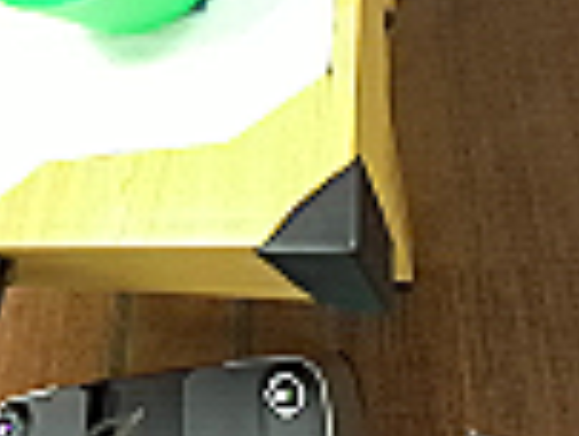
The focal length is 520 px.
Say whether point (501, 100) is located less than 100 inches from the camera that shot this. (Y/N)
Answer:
Y.
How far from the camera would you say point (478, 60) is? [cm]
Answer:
111.6 centimetres.
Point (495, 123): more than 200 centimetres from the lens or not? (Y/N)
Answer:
N.
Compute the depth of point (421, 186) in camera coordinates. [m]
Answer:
1.054 metres.
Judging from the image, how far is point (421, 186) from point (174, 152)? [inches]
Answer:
32.2 inches.
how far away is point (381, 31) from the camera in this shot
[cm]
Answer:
38.4 centimetres.
